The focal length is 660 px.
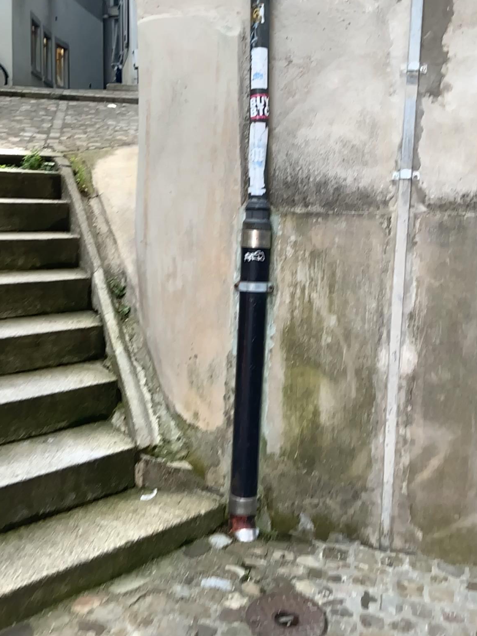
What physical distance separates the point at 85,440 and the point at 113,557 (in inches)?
21.6

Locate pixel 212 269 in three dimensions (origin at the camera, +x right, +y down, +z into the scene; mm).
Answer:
(-105, -199, 2687)

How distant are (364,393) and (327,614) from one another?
793mm

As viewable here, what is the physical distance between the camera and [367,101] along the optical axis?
252 cm

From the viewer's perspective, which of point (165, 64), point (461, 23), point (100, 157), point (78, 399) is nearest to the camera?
point (461, 23)

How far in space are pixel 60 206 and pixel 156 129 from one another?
4.93 ft

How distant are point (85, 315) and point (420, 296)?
1663 mm

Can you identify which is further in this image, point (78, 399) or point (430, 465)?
point (78, 399)

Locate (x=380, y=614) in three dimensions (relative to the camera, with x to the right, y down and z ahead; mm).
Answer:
(453, 943, 2172)

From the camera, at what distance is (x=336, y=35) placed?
2.52 metres

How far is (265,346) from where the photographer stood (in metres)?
2.62

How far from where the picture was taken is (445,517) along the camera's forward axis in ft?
8.26

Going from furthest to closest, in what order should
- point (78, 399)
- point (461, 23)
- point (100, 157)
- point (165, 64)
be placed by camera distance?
1. point (100, 157)
2. point (78, 399)
3. point (165, 64)
4. point (461, 23)

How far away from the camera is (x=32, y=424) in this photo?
9.03 ft

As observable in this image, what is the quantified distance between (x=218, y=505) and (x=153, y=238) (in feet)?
3.71

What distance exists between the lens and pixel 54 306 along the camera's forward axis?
335 centimetres

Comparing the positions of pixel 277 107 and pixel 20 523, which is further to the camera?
pixel 277 107

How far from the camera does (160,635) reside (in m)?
2.05

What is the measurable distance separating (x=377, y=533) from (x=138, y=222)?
159 cm

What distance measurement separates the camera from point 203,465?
2768 mm

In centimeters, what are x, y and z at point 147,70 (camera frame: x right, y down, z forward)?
(-39, -105, 277)

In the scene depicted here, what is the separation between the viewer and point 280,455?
2.66 meters

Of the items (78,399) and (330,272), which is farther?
(78,399)
